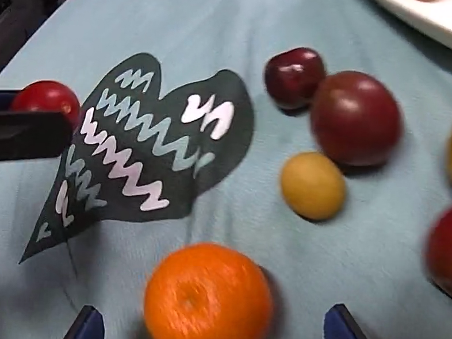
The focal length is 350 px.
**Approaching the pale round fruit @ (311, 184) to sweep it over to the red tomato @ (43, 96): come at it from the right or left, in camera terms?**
right

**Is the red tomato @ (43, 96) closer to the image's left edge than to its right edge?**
yes

